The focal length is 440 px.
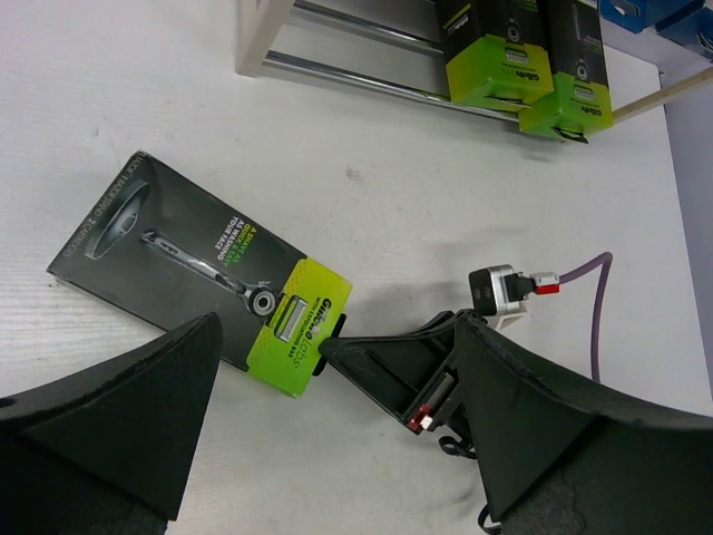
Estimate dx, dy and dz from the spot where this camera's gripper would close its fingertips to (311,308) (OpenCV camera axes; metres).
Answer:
(-0.027, 0.010, 0.180)

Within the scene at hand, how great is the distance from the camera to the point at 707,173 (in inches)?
28.81

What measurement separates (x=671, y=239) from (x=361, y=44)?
23.06 inches

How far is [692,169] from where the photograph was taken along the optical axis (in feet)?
2.460

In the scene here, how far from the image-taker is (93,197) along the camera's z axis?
1.042 ft

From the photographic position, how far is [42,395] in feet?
0.261

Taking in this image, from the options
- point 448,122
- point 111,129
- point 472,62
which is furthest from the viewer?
point 448,122

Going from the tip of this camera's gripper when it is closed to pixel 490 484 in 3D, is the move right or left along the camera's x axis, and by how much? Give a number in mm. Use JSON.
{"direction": "right", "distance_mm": 40}

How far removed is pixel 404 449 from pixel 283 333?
0.605 feet

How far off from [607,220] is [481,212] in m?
0.244

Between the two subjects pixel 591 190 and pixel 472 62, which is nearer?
pixel 472 62

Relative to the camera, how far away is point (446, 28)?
46.0cm

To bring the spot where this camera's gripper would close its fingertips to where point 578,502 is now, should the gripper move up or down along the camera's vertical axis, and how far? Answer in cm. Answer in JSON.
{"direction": "down", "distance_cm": 1.9}

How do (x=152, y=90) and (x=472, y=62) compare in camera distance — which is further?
(x=472, y=62)

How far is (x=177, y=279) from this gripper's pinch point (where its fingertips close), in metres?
0.177

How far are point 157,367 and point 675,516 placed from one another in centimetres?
9.7

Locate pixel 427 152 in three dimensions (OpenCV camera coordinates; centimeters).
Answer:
(7.9, -13.1, 47.5)

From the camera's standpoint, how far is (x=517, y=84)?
436mm

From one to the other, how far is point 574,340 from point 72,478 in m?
0.579

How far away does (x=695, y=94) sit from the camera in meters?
0.748

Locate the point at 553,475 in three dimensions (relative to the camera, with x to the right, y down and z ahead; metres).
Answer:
(0.035, 0.036, 0.077)

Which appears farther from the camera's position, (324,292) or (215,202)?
(324,292)

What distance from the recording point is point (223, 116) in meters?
0.372

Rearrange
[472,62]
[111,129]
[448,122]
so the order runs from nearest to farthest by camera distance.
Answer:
1. [111,129]
2. [472,62]
3. [448,122]

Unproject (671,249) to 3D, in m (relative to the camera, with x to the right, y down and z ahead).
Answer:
(0.505, -0.037, 0.690)

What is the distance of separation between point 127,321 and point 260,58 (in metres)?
0.236

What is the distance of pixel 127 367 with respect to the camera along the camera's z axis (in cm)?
9.5
